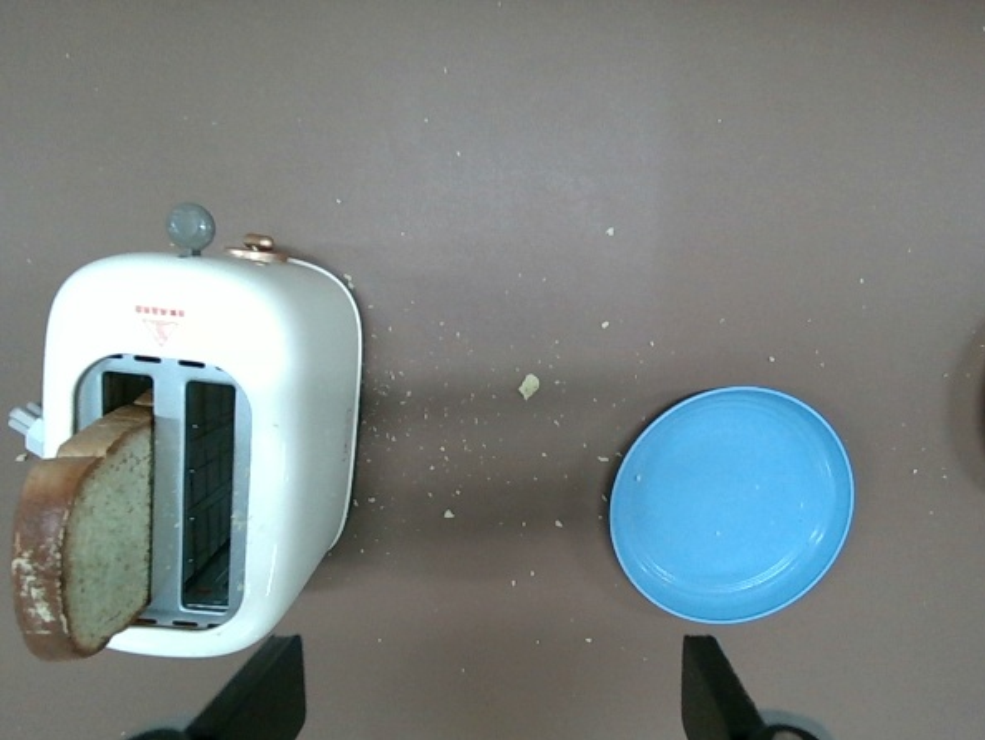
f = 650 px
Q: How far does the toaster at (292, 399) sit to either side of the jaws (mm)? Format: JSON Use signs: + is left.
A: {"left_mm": 119}
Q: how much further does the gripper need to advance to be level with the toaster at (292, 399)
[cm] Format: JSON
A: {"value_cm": 18.1}
